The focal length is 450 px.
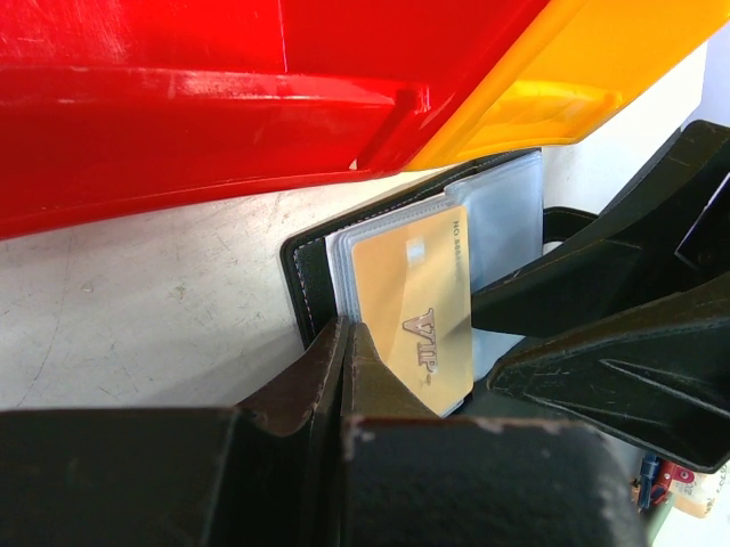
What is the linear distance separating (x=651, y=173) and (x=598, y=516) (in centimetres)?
19.2

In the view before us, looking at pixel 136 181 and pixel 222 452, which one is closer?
pixel 222 452

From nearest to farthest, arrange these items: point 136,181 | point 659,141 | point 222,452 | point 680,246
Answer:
point 222,452 < point 136,181 < point 680,246 < point 659,141

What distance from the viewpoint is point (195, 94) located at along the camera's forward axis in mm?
63

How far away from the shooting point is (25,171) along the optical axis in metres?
0.055

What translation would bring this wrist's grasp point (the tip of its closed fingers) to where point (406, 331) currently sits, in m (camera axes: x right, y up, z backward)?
(0.021, -0.002, -0.016)

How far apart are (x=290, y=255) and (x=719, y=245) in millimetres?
161

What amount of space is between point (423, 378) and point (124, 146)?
142 millimetres

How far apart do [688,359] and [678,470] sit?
2.006 feet

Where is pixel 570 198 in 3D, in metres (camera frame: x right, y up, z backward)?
(0.129, 0.050, -0.277)

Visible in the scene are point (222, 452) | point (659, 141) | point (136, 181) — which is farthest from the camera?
point (659, 141)

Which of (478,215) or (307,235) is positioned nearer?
(307,235)

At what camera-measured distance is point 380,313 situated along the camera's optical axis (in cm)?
15.6

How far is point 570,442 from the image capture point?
1.25 inches

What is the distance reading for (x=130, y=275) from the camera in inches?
4.09

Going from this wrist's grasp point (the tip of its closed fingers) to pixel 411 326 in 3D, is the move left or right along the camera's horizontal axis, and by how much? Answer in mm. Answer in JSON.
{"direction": "right", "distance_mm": 23}

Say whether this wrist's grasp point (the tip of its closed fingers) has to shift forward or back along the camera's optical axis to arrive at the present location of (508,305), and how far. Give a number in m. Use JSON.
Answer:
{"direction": "forward", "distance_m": 0.037}

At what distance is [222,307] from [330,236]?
39 mm

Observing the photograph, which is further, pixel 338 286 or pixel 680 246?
pixel 680 246

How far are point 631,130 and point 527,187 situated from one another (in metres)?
0.187

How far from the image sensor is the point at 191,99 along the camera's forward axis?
0.062 m

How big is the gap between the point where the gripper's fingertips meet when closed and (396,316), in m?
0.021

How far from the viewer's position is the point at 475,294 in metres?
0.190

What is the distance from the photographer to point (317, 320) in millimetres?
144

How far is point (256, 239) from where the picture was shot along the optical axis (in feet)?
0.413

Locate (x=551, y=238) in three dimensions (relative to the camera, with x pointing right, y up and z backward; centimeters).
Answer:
(10.1, 2.1, -23.8)

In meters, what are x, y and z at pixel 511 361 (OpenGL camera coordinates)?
(0.050, -0.028, -0.150)
